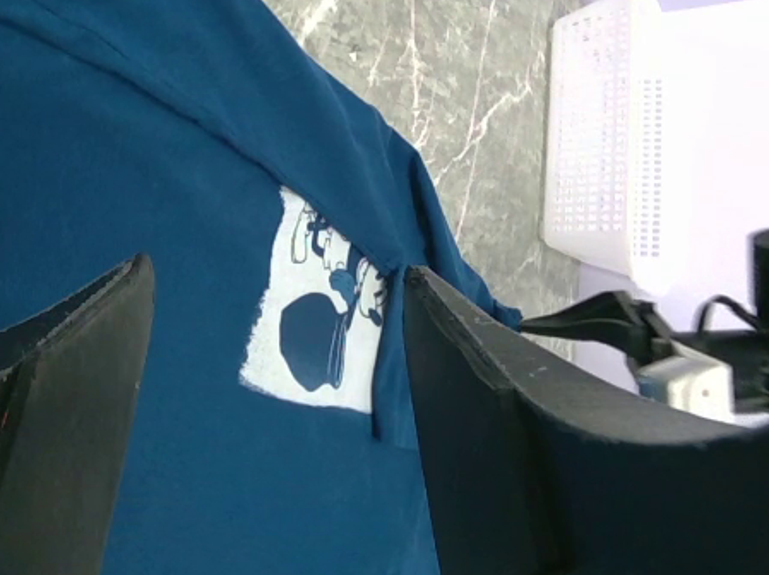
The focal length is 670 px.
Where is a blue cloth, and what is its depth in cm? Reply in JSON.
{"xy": [21, 91], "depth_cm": 25.7}
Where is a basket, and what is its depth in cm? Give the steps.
Location: (603, 158)
Edge pixels: (600, 1), (606, 268)
Size in the image = √((606 - 600)² + (268 - 1)²) = 267 px
Real size ≈ 30.4 cm
Distance = focal length · real size / size in the image = 670 · 30.4 / 267 = 76.3 cm
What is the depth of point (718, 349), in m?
0.43
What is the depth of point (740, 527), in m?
0.04
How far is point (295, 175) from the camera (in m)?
0.39
